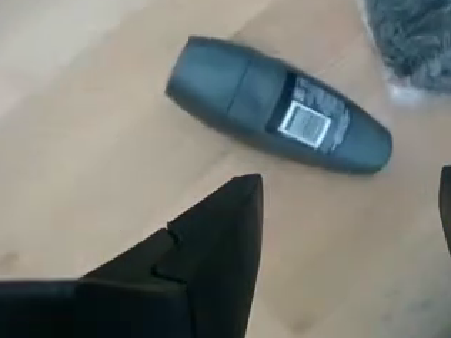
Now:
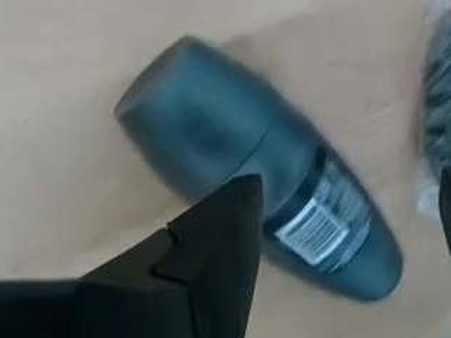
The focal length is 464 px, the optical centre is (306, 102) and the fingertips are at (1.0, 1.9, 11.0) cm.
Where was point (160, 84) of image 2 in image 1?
[182, 65]
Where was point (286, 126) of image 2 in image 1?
[258, 63]
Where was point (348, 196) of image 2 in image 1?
[323, 96]
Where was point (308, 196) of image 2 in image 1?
[289, 100]
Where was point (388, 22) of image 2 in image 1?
out of view
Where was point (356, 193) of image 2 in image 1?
[329, 94]
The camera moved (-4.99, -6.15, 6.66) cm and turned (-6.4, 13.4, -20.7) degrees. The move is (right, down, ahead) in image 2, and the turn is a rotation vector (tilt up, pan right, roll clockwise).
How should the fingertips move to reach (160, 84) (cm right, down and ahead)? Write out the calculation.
In image 1: (182, 65)
Lens distortion: small
Without the rotation = (182, 65) rotated by (6.4, -13.4, 20.7) degrees = (88, -60)
Disparity in y = -60 − 84 = -144 px
Pixels from centre = -60 − 102 = -162 px
Depth = (focal length × move down − pixels from centre × move ahead) ÷ disparity = (464 × (-6.15) − (-162) × 6.66) ÷ (-144) = (-2853.6 − (-1078.92)) ÷ (-144) = -1774.68 ÷ (-144) = 12.3 cm
Right of the camera = (x − centre x) × depth ÷ focal length = (160 − 306) × 12.3 ÷ 464 = -3.9 cm
Down from the camera = (y − centre y) × depth ÷ focal length = (84 − 102) × 12.3 ÷ 464 = -0.5 cm
From the fingertips = (right, down, depth) − fingertips = (-3.9, -0.5, 12.3) − (1.0, 1.9, 11.0) = (-4.9, -2.4, 1.3) cm
Between the fingers? no
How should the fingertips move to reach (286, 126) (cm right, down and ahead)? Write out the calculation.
In image 1: (258, 63)
Lens distortion: small
Without the rotation = (258, 63) rotated by (6.4, -13.4, 20.7) degrees = (172, -28)
Disparity in y = -28 − 126 = -154 px
Pixels from centre = -28 − 102 = -130 px
Depth = (focal length × move down − pixels from centre × move ahead) ÷ disparity = (464 × (-6.15) − (-130) × 6.66) ÷ (-154) = (-2853.6 − (-865.8)) ÷ (-154) = -1987.8 ÷ (-154) = 12.9 cm
Right of the camera = (x − centre x) × depth ÷ focal length = (286 − 306) × 12.9 ÷ 464 = -0.6 cm
Down from the camera = (y − centre y) × depth ÷ focal length = (126 − 102) × 12.9 ÷ 464 = 0.7 cm
From the fingertips = (right, down, depth) − fingertips = (-0.6, 0.7, 12.9) − (1.0, 1.9, 11.0) = (-1.6, -1.2, 1.9) cm
Between the fingers? no
